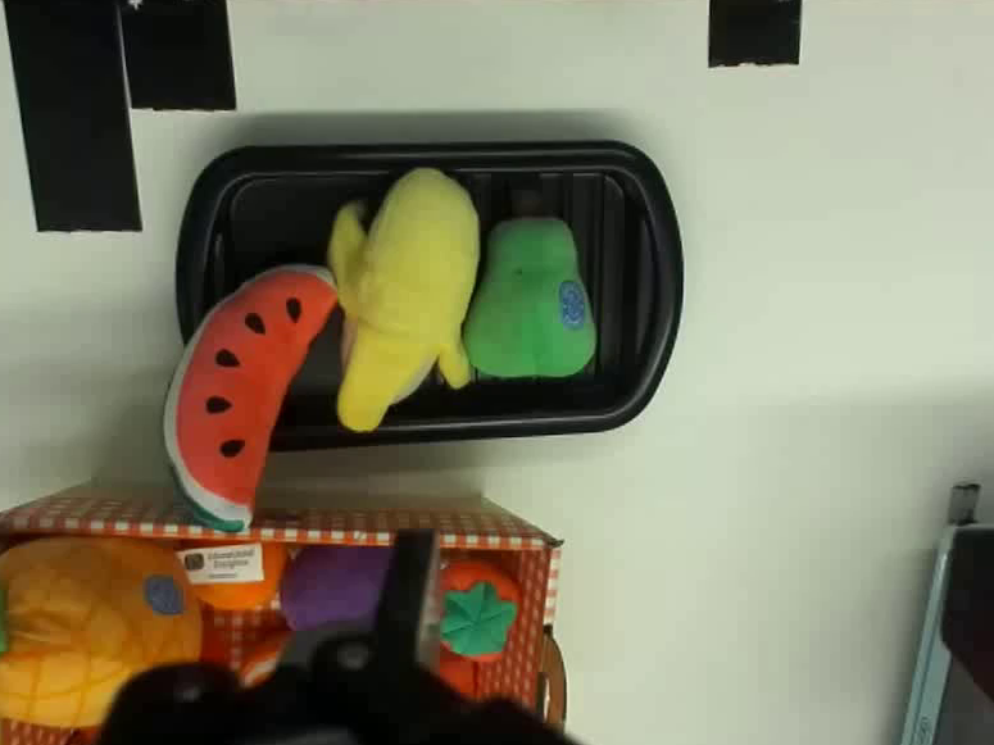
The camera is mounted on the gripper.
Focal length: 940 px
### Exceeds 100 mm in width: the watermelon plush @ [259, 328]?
no

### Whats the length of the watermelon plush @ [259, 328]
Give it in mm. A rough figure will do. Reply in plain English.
Probably 119 mm.

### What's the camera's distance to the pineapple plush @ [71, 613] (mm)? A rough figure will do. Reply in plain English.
About 382 mm from the camera.

